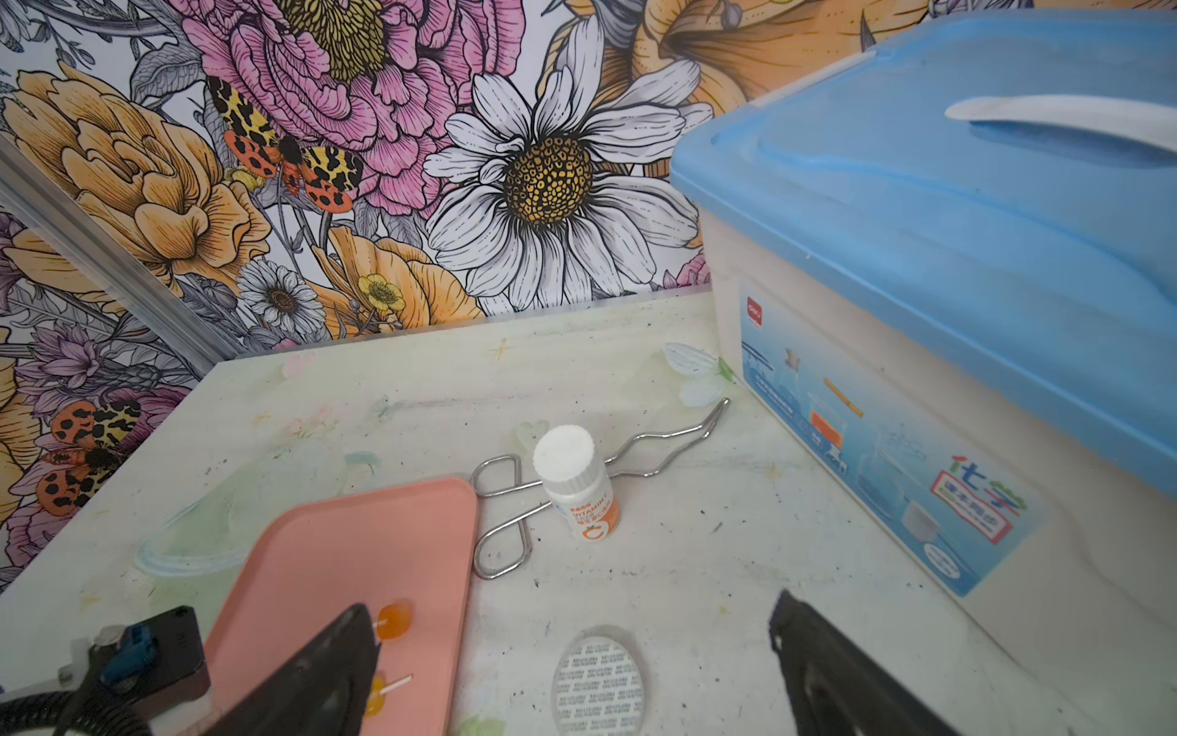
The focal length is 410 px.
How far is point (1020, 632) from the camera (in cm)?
19.0
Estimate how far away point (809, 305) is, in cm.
21.9
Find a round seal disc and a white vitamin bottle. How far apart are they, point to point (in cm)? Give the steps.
Round seal disc: pixel (598, 678), depth ~ 25.1 cm
White vitamin bottle: pixel (574, 485), depth ~ 25.7 cm
Offset across the image ~ 10.9 cm
Depth offset = 25.7 - 25.1 = 0.6 cm
Total distance = sqrt(offset across the image**2 + depth offset**2) = sqrt(10.9**2 + 0.6**2) = 10.9 cm
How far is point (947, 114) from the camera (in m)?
0.217
